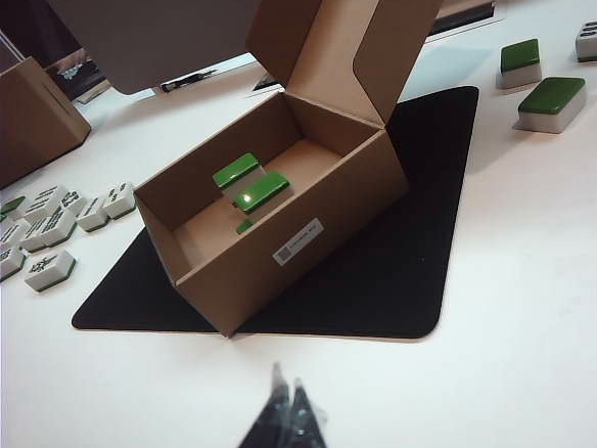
Gripper tips nearest to the paper box @ <339, 35> or the green tile @ <555, 91>?
green tile
